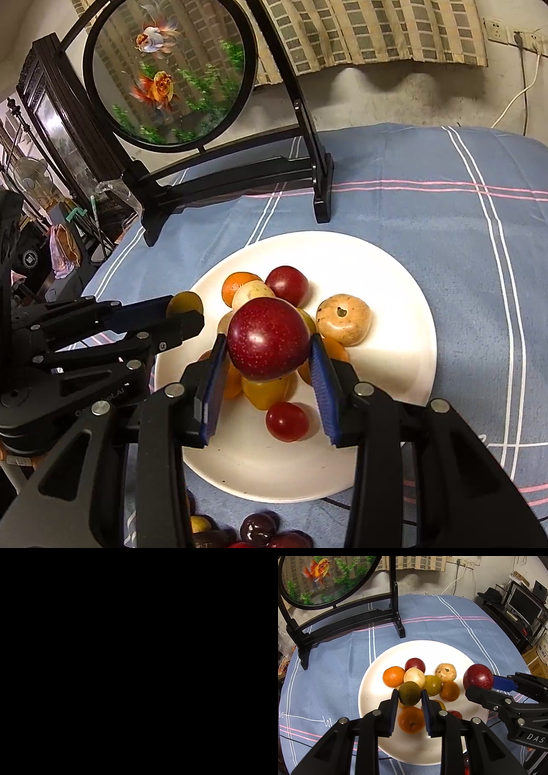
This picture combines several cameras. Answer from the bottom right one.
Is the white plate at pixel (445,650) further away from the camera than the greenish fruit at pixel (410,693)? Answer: yes
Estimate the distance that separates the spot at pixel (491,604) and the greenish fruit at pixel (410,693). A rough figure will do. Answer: 116 cm
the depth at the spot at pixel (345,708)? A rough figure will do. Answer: 19 cm
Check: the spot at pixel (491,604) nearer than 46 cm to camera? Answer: no
